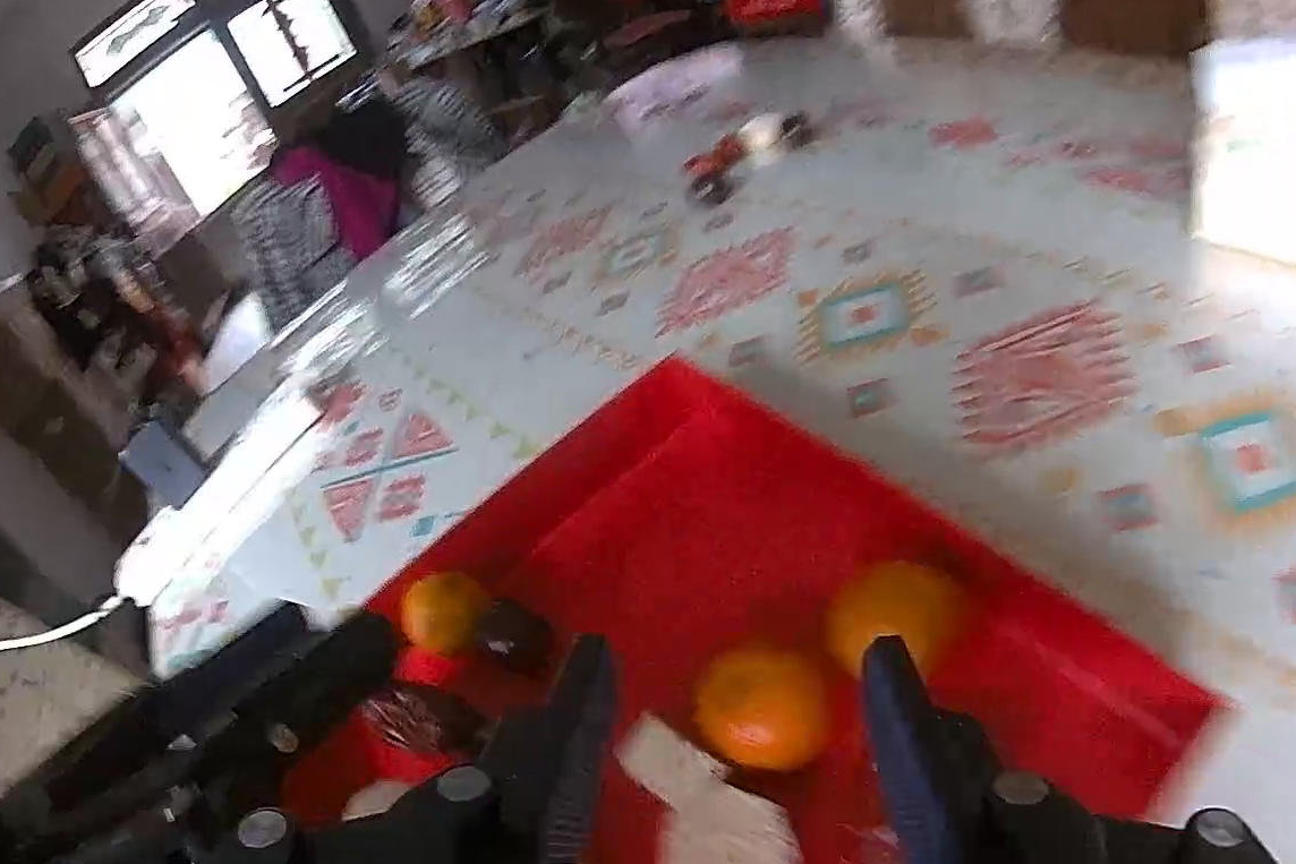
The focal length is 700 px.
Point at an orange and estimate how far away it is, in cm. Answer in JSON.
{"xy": [760, 699], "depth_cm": 16.8}
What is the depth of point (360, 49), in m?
3.725
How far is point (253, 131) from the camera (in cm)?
345.1
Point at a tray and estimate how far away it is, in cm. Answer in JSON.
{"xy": [685, 525], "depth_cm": 25.5}
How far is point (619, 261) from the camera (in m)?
0.429
